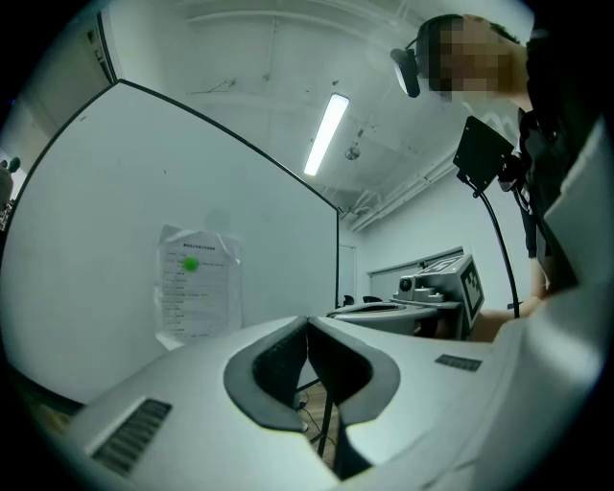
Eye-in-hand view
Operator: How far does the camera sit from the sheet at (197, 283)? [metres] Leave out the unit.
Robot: 0.284
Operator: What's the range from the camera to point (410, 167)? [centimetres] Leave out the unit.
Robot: 228.8
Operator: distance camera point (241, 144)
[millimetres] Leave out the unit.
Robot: 431
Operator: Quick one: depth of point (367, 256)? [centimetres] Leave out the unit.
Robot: 344.0
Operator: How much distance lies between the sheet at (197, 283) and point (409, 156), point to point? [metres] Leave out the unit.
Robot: 3.252
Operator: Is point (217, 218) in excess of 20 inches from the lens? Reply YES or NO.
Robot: NO.
